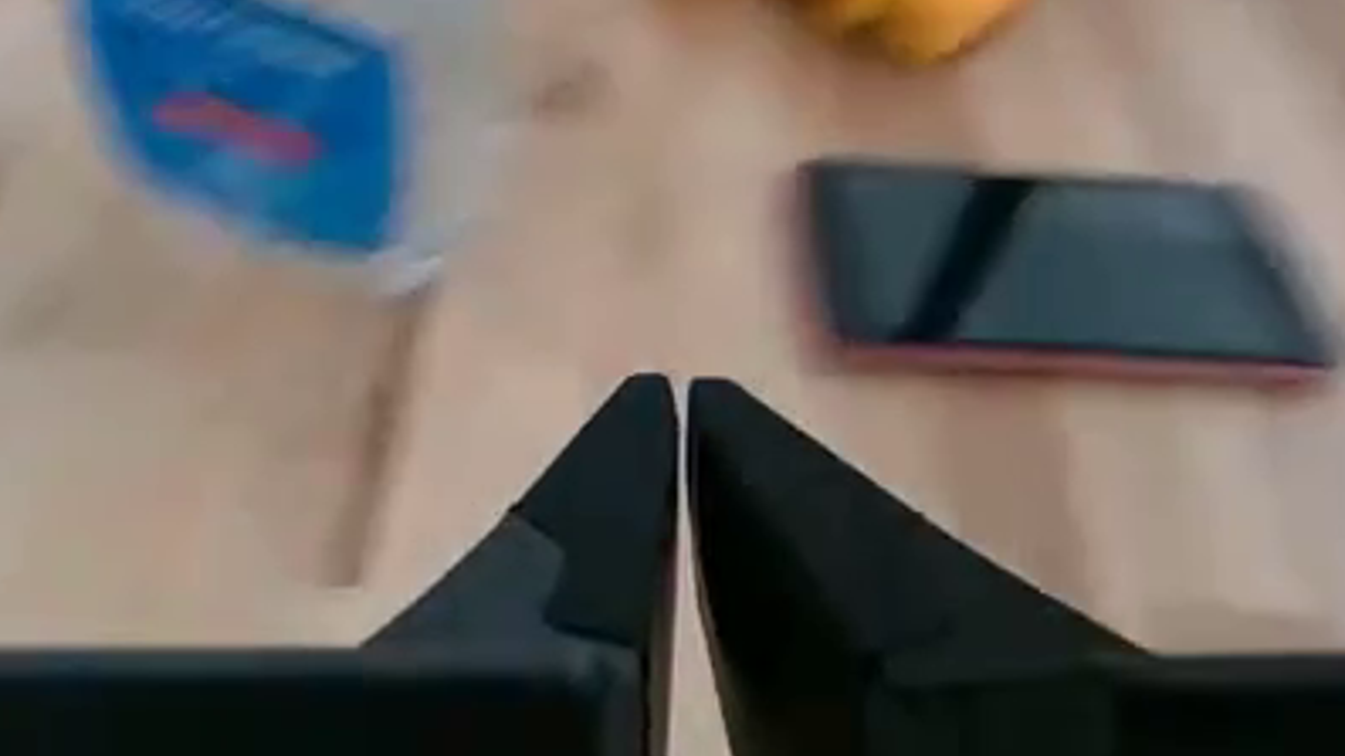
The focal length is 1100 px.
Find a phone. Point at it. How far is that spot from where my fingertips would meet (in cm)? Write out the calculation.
Where the fingertips would meet: at (690, 430), depth ≈ 11.0 cm
Phone: at (1109, 276), depth ≈ 32.7 cm
Ahead = object depth - fingertip depth = 32.7 - 11.0 = 21.7 cm
Right of the fingertips ≈ 14.6 cm
Down from the fingertips ≈ -0.8 cm
Total distance = sqrt(ahead^2 + right^2 + down^2) = sqrt(21.7^2 + 14.6^2 + (-0.8)^2) = 26.2 cm
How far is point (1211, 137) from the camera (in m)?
0.38
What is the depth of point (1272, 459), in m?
0.29
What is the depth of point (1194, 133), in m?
0.38
